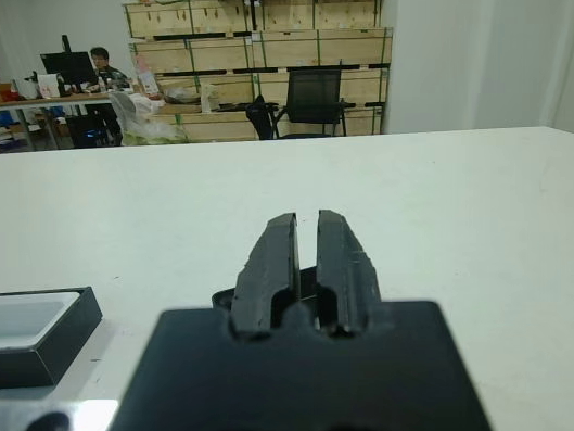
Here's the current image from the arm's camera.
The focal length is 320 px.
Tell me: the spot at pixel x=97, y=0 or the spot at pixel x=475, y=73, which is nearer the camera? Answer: the spot at pixel x=475, y=73
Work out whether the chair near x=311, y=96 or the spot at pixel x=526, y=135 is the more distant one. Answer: the chair near x=311, y=96
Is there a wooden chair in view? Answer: nope
